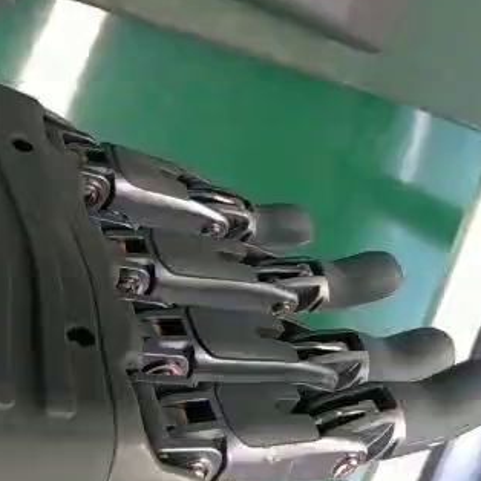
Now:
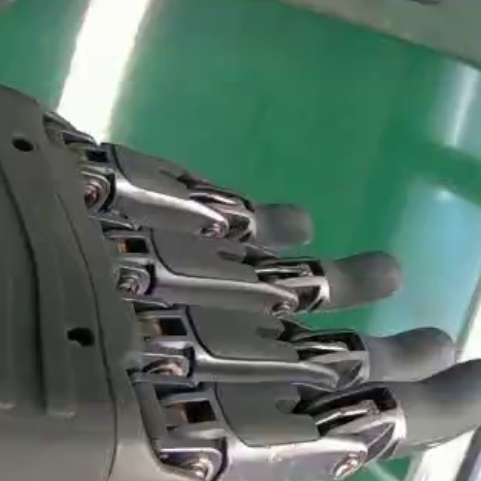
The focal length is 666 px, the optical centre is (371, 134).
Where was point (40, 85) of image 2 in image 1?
out of view
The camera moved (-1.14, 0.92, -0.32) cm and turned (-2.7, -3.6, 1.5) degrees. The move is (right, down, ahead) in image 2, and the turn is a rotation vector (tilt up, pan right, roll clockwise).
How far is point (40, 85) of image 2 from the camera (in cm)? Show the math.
In image 1: out of view, so can't triangulate
Depth ≈ 26.5 cm
